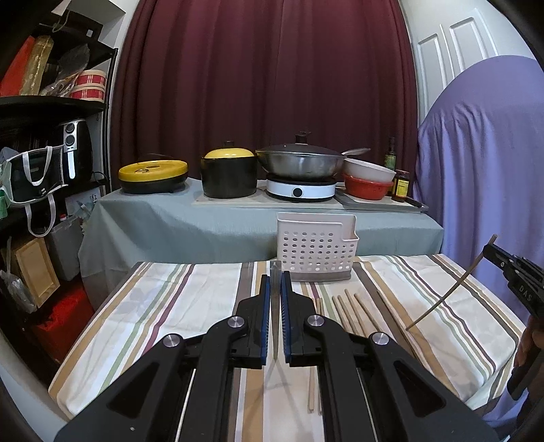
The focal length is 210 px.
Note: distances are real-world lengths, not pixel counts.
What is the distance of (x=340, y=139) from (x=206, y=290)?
992 mm

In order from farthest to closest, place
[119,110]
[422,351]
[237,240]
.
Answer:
[119,110], [237,240], [422,351]

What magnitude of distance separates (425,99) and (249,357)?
1417 millimetres

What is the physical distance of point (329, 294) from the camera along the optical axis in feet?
1.390

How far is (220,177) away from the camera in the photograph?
0.676m

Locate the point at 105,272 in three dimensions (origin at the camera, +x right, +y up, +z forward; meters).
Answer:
(-0.633, -0.163, 0.574)

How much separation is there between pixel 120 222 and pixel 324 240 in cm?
67.6

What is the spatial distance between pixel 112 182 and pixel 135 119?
1.237ft

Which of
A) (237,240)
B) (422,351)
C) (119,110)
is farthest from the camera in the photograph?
(119,110)

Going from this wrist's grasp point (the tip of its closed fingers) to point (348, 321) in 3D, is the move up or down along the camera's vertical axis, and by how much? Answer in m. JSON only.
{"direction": "down", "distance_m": 0.139}

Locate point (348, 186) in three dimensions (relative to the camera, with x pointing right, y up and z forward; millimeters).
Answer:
(286, 162, 762)

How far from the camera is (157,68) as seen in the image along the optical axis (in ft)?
2.495

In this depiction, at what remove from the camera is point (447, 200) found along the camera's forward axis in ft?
2.132

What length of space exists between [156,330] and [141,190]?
1.714 ft

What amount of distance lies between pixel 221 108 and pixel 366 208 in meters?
0.853

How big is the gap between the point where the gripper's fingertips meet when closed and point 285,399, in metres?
0.201

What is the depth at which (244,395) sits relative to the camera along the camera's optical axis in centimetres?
20.6

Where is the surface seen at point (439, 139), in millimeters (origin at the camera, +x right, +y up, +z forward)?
(781, 424, 687)

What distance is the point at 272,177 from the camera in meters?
0.693

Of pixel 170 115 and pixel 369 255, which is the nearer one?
pixel 369 255

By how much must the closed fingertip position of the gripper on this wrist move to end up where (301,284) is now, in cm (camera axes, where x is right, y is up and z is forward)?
(6.0, -9.3, 32.8)

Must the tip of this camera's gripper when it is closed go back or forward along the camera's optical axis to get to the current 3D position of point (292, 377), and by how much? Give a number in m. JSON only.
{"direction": "forward", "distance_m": 0.107}

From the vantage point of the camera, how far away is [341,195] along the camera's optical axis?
2.454 feet

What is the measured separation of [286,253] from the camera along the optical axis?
45.1cm

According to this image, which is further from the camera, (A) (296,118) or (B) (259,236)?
(A) (296,118)

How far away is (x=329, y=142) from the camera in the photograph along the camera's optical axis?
1023mm

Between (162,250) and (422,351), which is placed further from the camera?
(162,250)
